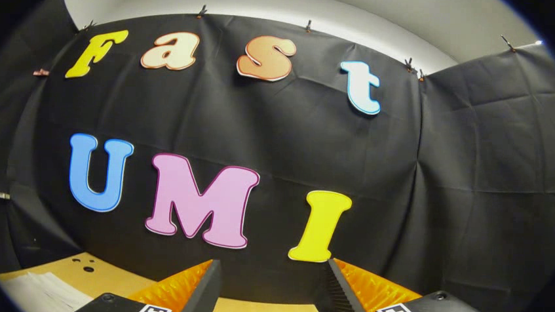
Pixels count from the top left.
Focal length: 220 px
depth of the spot at pixel (427, 203)
72.2 cm
Between the spot at pixel (165, 182) and the spot at pixel (405, 86), which is nearer the lens?
The spot at pixel (165, 182)
From the camera, how far is the spot at pixel (283, 218)?
70.9 cm
Work out how far the spot at pixel (147, 168) is from the camera's viewpoint.
61.9 cm
i need the depth for the spot at pixel (159, 157)
62.8 cm
How far off is the spot at pixel (139, 119) from whoever took this picture?
62.5 cm
How far would I have to move to get from the spot at pixel (139, 119) to the spot at pixel (147, 168) in a straight line?
20.4 cm
How far do you reckon the spot at pixel (427, 203) is from the spot at pixel (159, 157)?
107.2 cm
